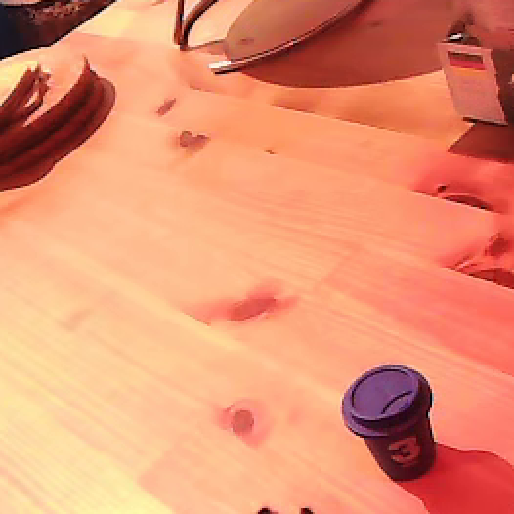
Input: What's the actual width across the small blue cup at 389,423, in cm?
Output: 3.3 centimeters
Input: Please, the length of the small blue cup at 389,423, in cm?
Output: 4.8 centimeters
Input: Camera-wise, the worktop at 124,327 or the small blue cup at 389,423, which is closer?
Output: The small blue cup
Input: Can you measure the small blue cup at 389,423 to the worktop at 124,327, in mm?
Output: 231 millimeters
